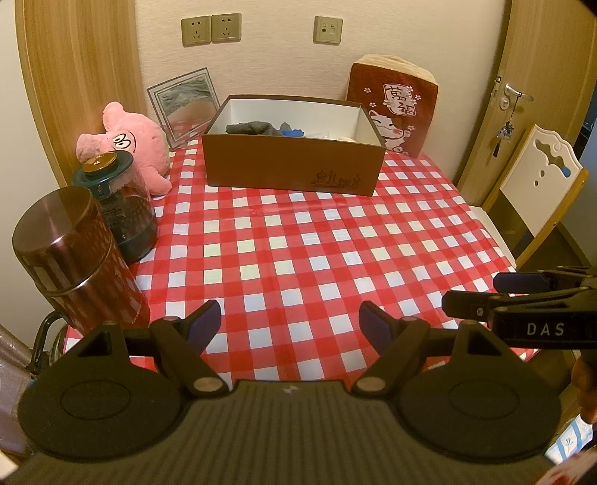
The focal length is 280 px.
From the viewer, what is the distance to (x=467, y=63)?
0.75m

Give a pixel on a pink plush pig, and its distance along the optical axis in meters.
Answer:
(138, 141), 0.462 meters

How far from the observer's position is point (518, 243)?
1.18 meters

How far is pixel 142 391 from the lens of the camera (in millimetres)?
53

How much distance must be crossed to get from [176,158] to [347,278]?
503 mm

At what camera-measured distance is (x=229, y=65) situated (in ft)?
2.33

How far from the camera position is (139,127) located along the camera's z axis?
0.47 m

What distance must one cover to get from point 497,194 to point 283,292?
1.23 meters

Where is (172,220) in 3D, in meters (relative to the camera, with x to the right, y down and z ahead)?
(-0.218, -0.033, 0.488)

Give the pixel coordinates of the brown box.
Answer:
(295,164)

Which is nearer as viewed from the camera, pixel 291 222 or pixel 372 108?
pixel 291 222

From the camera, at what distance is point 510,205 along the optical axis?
1.06 metres

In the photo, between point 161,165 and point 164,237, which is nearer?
point 164,237

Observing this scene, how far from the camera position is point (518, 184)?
0.93 metres

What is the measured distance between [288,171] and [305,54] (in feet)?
1.55

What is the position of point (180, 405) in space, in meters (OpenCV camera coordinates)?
(-0.025, 0.038, 0.051)

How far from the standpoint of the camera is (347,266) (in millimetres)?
435

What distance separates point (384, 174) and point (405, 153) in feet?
0.45
